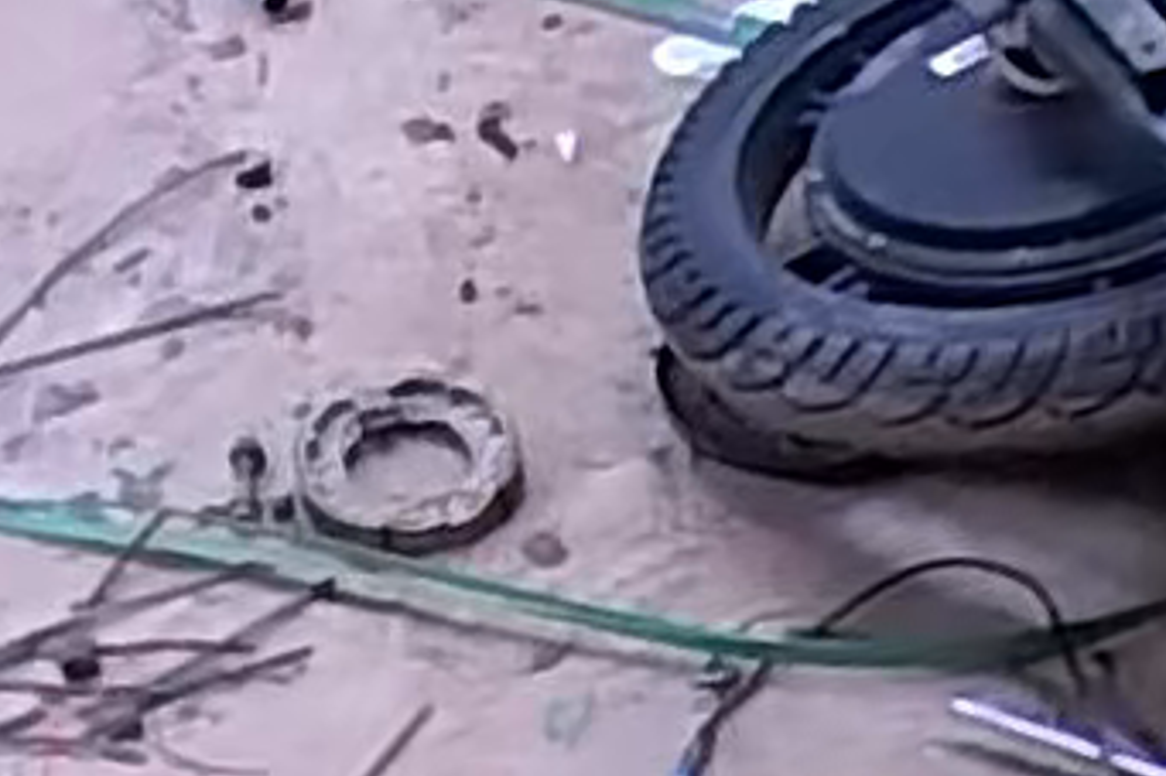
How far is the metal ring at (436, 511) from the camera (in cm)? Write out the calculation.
Endpoints: (292, 465), (524, 465)
Physical size ~ 11.0 cm
Apparent size = 524 - 292 = 232 px
Focal length ~ 2330 px
Distance from the camera = focal length * physical size / apparent size = 2330 * 11.0 / 232 = 110.5 cm
